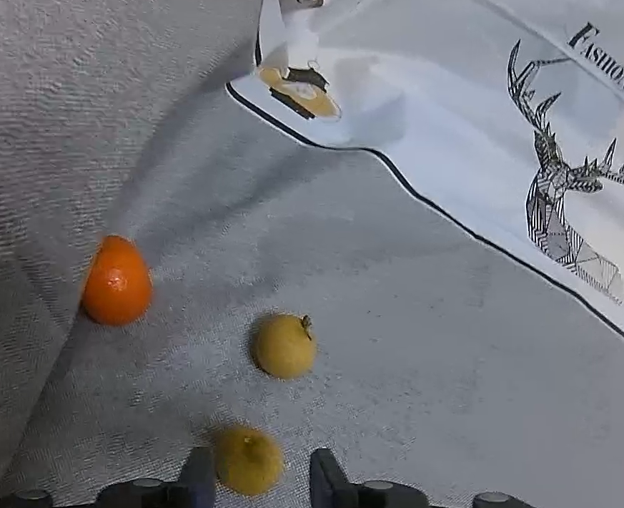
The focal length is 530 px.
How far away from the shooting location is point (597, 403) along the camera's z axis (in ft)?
1.100

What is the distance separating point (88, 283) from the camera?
0.204 metres

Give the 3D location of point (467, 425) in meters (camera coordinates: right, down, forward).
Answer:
(0.087, 0.092, 0.275)

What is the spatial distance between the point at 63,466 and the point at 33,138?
0.136m

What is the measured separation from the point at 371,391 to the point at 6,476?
0.573ft

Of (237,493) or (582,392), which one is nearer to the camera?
(237,493)

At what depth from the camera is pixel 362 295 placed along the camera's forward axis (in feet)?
0.945

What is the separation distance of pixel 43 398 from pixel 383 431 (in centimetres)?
16.0

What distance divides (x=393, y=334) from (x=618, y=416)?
0.688 ft

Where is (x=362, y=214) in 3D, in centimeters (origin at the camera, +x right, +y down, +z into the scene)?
(3.0, -2.4, 31.7)

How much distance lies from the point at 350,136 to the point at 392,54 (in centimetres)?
12.4

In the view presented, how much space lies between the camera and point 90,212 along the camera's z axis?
0.133m

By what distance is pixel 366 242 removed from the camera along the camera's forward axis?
30.8cm

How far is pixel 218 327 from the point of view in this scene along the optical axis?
24.2 centimetres

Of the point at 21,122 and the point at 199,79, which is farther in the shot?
the point at 199,79

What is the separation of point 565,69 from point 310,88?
0.225m

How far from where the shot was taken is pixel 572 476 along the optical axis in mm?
292

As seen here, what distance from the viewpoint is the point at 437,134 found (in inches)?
15.69

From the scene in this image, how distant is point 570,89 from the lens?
0.417m

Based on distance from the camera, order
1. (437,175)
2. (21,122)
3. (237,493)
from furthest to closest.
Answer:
(437,175), (237,493), (21,122)

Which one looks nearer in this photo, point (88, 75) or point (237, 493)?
point (88, 75)

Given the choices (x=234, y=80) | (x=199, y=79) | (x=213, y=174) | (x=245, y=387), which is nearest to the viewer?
(x=199, y=79)

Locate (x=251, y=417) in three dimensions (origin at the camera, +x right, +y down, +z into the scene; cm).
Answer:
(-2.6, 7.2, 22.5)
